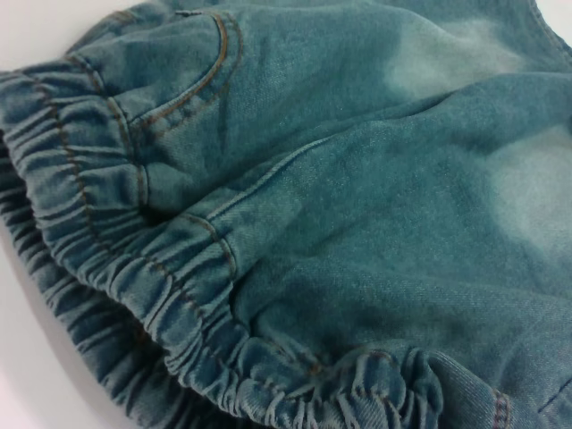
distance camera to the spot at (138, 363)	19.5 cm.
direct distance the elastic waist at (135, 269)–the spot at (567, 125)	35.4 cm.
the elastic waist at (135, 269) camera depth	19.0 cm.
